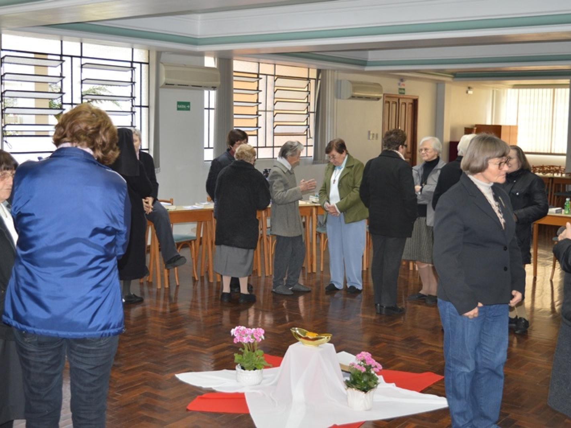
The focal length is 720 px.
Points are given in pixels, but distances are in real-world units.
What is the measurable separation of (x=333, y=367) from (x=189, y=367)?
3.92 feet

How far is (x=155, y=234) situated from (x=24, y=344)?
502 cm

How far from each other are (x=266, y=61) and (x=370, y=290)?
4.77 m

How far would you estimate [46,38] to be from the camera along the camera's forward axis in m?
8.81

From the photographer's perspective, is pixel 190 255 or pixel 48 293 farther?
pixel 190 255

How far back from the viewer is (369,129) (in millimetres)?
14295

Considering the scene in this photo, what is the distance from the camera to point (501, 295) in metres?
3.54

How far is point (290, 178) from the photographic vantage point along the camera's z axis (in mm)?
7150

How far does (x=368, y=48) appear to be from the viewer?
9209 millimetres

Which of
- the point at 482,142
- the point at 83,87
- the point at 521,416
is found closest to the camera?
the point at 482,142

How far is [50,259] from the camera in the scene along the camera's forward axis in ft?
8.64

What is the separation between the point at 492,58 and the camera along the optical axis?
11942 mm

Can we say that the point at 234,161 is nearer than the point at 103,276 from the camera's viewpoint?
No

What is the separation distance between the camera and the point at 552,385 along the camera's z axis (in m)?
3.21

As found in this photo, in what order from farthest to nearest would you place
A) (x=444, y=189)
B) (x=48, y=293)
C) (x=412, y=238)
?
(x=412, y=238) > (x=444, y=189) > (x=48, y=293)

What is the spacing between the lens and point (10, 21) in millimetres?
7208

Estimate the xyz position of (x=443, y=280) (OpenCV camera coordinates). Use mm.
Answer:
(775, 327, 3549)

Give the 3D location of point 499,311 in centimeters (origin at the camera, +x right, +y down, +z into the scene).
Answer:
(107, 48, 360)

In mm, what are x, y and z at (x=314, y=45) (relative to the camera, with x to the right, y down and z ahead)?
(364, -2094, 8958)

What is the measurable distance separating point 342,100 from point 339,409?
9885 millimetres

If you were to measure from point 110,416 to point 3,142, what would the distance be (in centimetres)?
551

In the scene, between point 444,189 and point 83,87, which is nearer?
point 444,189

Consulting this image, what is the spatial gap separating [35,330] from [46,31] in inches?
249
